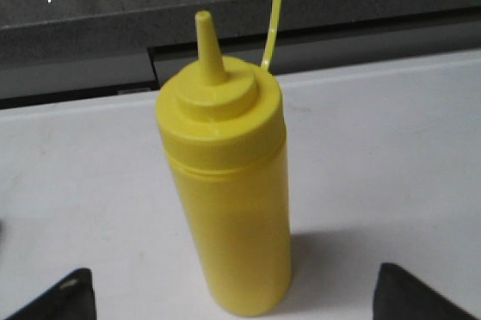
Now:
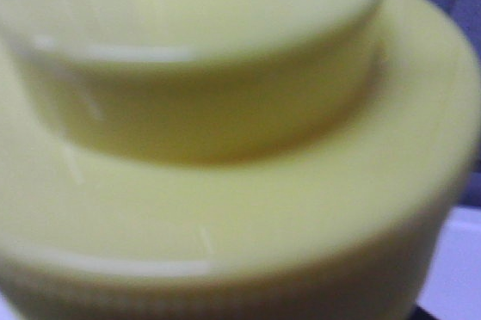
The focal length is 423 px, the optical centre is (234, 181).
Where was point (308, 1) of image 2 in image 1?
out of view
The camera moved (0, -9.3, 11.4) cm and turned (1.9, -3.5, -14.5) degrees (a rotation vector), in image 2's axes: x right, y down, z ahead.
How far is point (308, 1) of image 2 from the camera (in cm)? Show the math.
Match in image 1: out of view, so can't triangulate
Depth ≈ 6.7 cm
